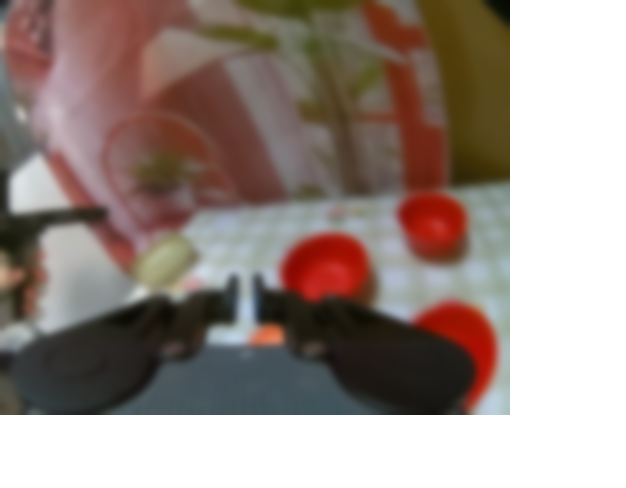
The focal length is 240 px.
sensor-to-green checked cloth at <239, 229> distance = 0.536 m.
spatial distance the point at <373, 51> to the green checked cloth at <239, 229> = 0.468 m.
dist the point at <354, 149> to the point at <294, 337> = 0.483 m.
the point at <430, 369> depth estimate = 0.038 m.
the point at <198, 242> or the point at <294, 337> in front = The point at <294, 337>.
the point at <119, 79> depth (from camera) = 0.436 m.
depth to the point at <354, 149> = 0.454 m.
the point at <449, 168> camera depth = 0.372 m.
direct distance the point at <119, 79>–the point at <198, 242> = 0.460 m.
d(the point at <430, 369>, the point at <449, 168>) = 0.535 m.
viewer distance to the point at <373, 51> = 0.299 m.
